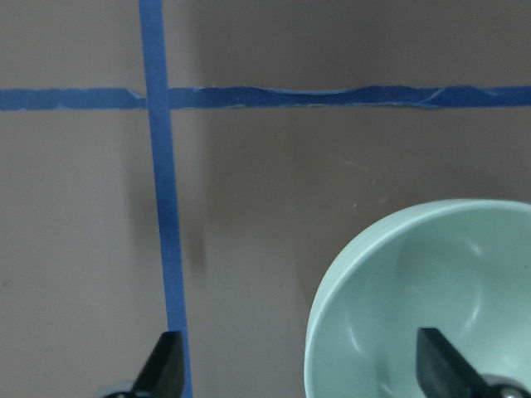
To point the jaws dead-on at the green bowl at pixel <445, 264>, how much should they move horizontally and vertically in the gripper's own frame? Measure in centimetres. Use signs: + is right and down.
(7.6, -2.1)
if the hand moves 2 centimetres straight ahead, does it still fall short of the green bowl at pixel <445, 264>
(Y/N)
Y
